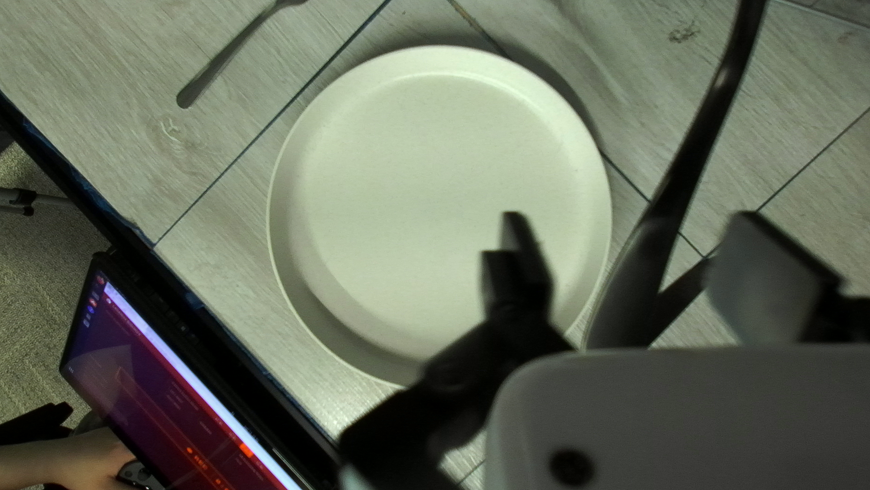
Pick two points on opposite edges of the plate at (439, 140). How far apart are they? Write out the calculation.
Physical span ≈ 25.3 cm
Opposite edges: (272, 262), (597, 150)
Span in pixels = √((597 - 272)² + (262 - 150)²) = 344 px
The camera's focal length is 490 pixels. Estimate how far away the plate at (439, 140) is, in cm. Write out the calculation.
Distance = focal length × physical span / span in pixels = 490 × 25.3 / 344 = 36.0 cm
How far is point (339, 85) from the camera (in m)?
0.359
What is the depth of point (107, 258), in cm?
38.7
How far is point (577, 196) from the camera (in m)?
0.367
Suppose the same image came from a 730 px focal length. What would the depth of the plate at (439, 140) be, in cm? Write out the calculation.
Distance = focal length × physical span / span in pixels = 730 × 25.3 / 344 = 53.7 cm
